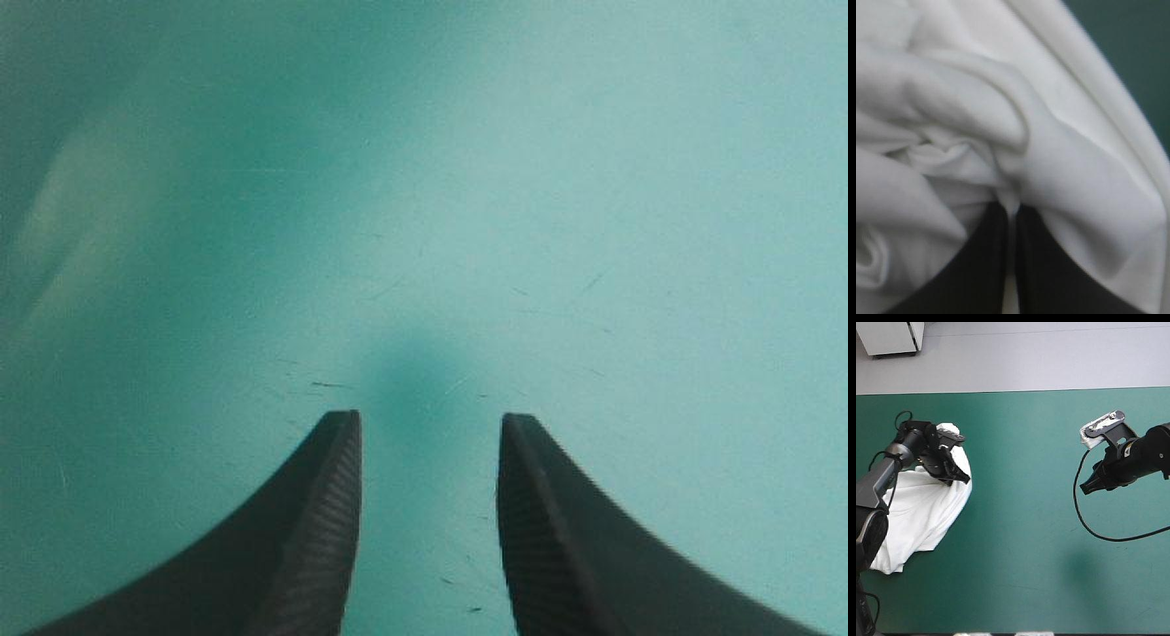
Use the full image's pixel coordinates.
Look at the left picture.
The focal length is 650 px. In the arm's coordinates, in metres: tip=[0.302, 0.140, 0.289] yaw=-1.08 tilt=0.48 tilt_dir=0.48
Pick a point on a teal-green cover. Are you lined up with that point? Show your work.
Teal-green cover: at (424, 198)
Spot straight below the gripper: (420, 400)
Gap right in the picture ≈ 0.001 m
Gap up in the picture ≈ 0.103 m
Picture right, in the arm's axes = (cos(yaw), sin(yaw)) = (cos(-1.08), sin(-1.08)) = (0.471, -0.882)
Picture up, in the arm's axes = (-sin(yaw), cos(yaw)) = (0.882, 0.471)
Move = gap right * picture right + gap up * picture up = 0.001 * (0.471, -0.882) + 0.103 * (0.882, 0.471) = (0.091, 0.048) m
Target = tip + move = (0.302, 0.140) + (0.091, 0.048) = (0.393, 0.188) m
Length of the move = sqrt(0.091^2 + 0.048^2) = 0.103 m
Lined up (within 0.02 m)? 0.103 >= 0.02, so no
